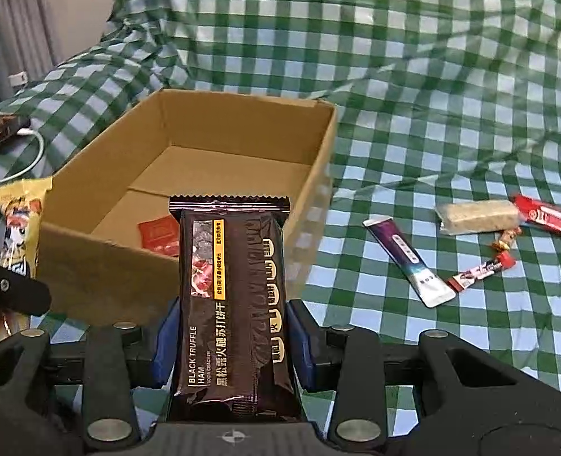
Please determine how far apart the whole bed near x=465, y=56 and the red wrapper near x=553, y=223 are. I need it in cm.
29.9 cm

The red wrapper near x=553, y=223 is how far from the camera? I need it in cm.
51.1 cm

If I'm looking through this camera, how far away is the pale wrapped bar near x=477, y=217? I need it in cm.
51.3 cm

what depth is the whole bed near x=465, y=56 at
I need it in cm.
60.6 cm

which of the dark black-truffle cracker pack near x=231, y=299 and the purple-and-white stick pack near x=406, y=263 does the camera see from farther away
the purple-and-white stick pack

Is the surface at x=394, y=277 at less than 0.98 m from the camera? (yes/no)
yes

